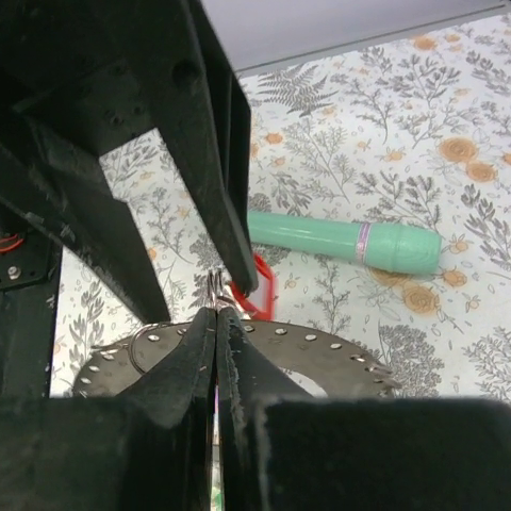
Operator: How far does the hand need to go straight ahead to be even with the long mint-green pen-shaped tube? Measure in inches. Answer in JSON.
Robot: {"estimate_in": 7}
Operator: Is the long mint-green pen-shaped tube positioned to the left or right of the gripper in this frame? Answer in JSON.
Robot: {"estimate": "right"}
